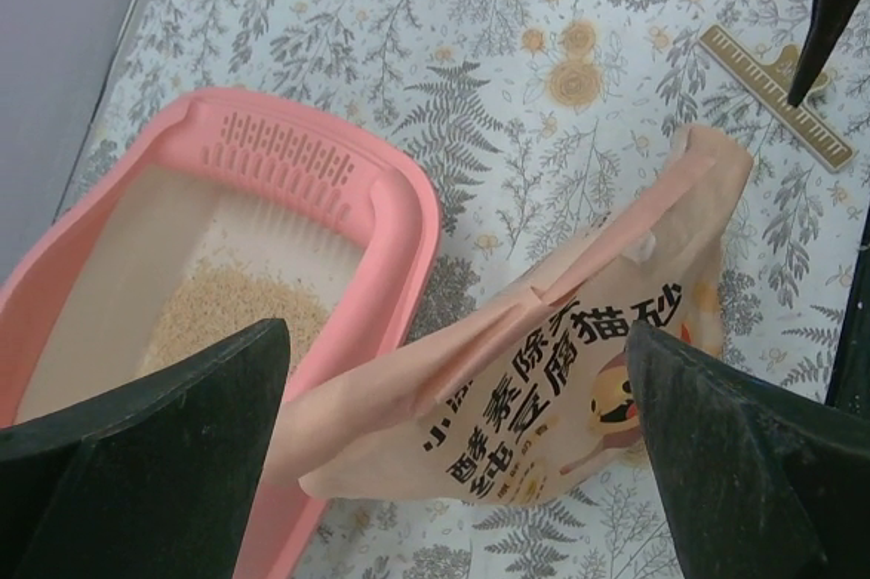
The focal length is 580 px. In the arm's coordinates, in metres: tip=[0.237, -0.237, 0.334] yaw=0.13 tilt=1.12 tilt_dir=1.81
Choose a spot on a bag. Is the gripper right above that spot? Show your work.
Bag: at (509, 406)
Going straight down, the gripper lands at: (501, 355)
Error right in the image ≈ -0.006 m
Error up in the image ≈ -0.019 m
Image right, in the arm's axes = (cos(yaw), sin(yaw)) = (cos(0.13), sin(0.13)) = (0.992, 0.130)
Image up, in the arm's axes = (-sin(yaw), cos(yaw)) = (-0.130, 0.992)
Move = error right * image right + error up * image up = -0.006 * (0.992, 0.130) + (-0.019) * (-0.130, 0.992) = (-0.003, -0.020) m
Target = tip + move = (0.237, -0.237) + (-0.003, -0.020) = (0.234, -0.257) m
Distance to move = sqrt((-0.003)^2 + (-0.020)^2) = 0.02022 m
Lined up (within 0.02 m)? 0.02022 >= 0.02, so no
